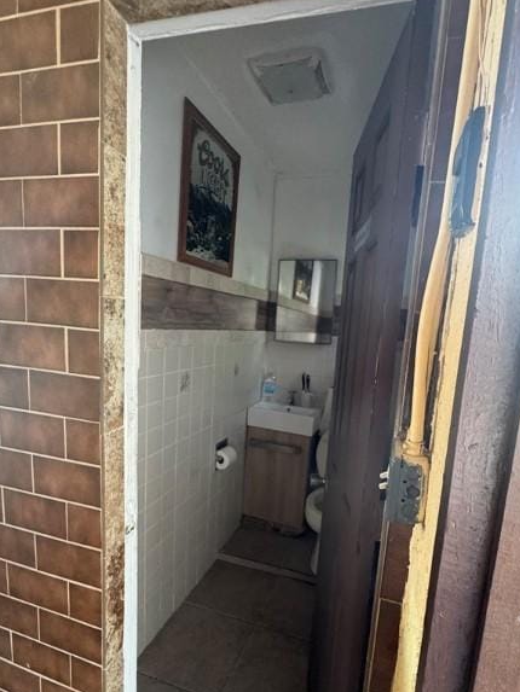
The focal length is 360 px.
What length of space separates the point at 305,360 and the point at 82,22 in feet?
6.91

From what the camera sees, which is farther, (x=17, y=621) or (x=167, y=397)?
(x=167, y=397)

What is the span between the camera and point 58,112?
789mm

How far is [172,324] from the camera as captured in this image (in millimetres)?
1486

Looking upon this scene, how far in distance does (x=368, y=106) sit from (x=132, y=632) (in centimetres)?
219

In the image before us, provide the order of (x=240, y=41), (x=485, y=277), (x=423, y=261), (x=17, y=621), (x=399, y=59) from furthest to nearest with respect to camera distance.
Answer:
(x=240, y=41), (x=17, y=621), (x=399, y=59), (x=423, y=261), (x=485, y=277)

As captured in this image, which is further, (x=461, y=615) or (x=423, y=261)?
(x=423, y=261)

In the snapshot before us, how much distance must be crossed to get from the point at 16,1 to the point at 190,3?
1.17ft

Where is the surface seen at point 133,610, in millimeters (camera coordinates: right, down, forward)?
(-339, 720, 933)

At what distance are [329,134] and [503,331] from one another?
2056mm

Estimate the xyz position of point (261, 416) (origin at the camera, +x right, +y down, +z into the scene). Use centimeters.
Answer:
(2, 48, 235)

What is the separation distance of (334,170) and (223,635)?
106 inches

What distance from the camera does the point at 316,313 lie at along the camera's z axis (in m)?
2.61

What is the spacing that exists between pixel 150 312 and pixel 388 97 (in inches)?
37.6

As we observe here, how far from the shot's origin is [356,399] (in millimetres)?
900

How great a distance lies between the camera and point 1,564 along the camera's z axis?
0.91 m

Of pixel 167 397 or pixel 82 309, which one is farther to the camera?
pixel 167 397

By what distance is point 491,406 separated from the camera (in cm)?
27

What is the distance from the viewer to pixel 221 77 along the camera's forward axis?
159 centimetres

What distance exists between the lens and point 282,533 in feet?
7.54

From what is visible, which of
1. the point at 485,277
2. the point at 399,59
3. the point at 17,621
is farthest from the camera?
the point at 17,621

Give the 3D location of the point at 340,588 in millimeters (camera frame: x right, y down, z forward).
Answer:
(216, 652, 891)

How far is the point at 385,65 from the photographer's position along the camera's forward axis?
145 centimetres
